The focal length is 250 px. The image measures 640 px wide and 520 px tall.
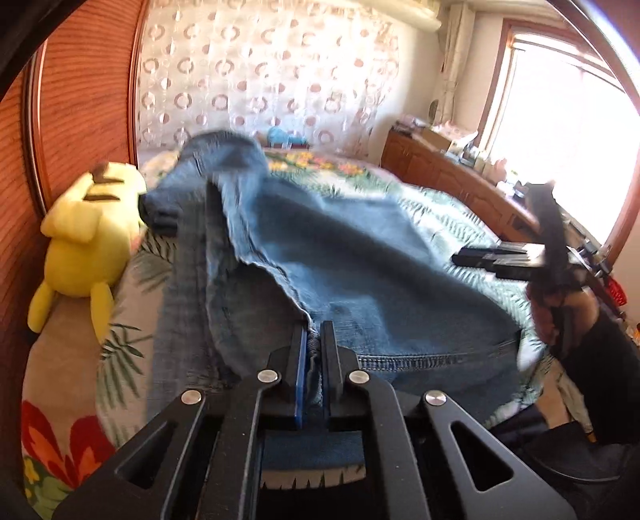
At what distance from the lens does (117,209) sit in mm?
399

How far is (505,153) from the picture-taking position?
1.375m

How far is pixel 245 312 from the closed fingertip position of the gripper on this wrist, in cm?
3.8

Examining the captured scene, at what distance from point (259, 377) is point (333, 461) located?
9.2cm

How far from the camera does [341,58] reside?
146.5 cm

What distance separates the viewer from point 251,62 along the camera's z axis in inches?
53.01

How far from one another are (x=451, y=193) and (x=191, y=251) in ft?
5.866

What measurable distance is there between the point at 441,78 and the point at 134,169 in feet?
8.146

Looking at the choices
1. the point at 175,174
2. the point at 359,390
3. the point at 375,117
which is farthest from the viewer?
the point at 375,117

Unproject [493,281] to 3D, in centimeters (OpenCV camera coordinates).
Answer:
(29.0, 2.0, 32.2)

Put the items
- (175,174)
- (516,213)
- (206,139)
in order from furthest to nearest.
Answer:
(516,213), (206,139), (175,174)

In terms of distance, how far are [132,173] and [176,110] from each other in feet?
4.933

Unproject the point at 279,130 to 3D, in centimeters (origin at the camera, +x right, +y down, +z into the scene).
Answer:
(-27.9, -114.9, 181.6)

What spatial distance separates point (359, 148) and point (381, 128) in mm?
303

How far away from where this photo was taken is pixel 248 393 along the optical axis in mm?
66

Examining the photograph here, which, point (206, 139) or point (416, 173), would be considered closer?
point (206, 139)

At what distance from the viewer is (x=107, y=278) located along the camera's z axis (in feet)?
1.213

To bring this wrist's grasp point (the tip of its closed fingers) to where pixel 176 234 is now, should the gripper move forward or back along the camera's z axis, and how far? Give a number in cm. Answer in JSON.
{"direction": "forward", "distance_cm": 11.7}

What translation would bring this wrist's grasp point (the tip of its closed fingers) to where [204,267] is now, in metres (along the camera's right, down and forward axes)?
(-0.079, -0.036, 0.037)

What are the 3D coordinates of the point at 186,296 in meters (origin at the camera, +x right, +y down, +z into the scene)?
(-0.091, 0.019, 0.160)

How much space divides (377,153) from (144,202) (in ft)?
7.673

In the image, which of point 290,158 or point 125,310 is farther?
point 290,158

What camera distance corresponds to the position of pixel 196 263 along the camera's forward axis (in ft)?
0.554

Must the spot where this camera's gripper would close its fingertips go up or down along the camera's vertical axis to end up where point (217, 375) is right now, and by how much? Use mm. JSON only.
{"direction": "down", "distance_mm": 28}

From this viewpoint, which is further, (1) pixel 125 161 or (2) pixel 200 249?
(1) pixel 125 161

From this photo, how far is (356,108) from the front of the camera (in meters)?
1.798

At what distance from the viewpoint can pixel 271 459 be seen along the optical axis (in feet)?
0.356
